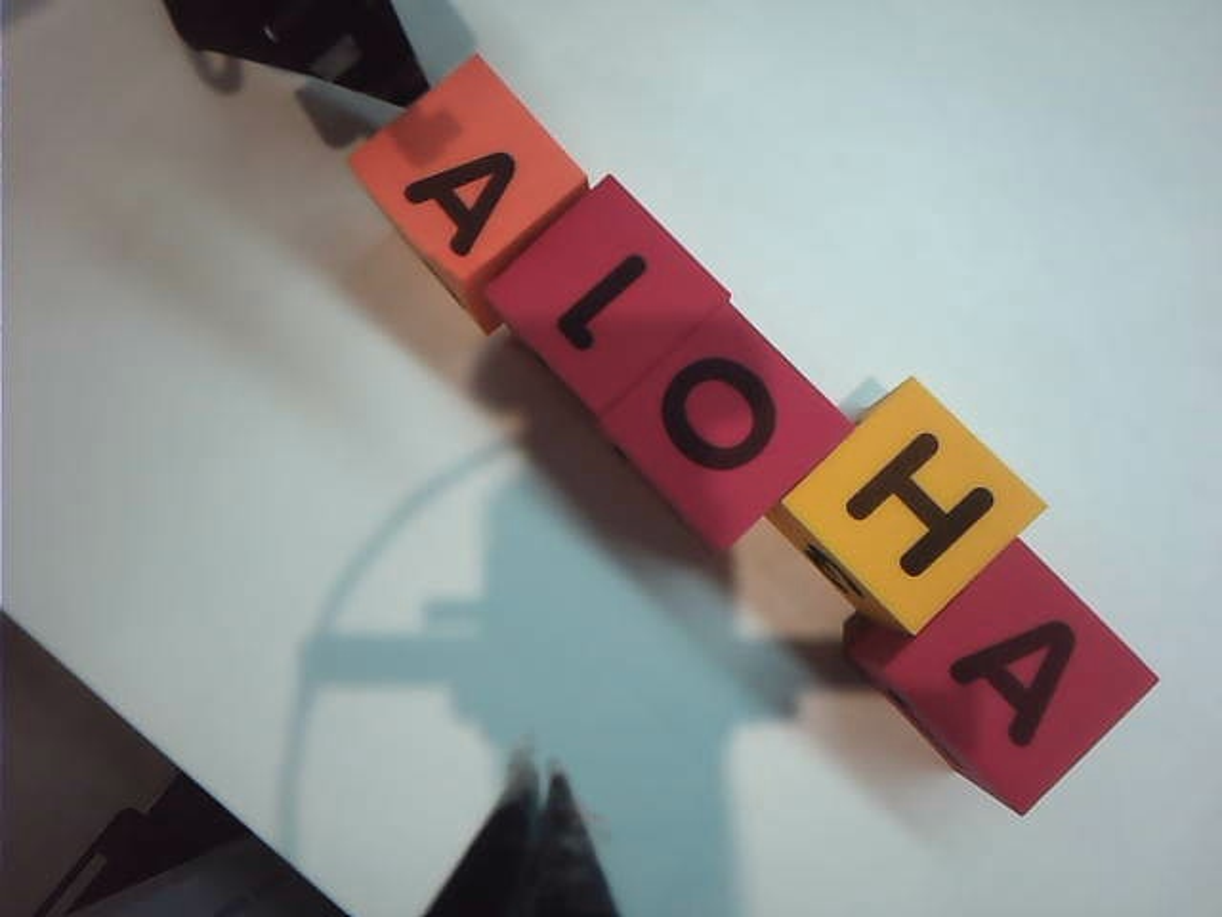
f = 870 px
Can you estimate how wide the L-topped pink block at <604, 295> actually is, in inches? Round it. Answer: 2
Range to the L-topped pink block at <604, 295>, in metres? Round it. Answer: 0.24
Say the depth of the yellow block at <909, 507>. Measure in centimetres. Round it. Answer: 23
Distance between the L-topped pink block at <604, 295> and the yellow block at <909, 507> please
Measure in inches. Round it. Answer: 4
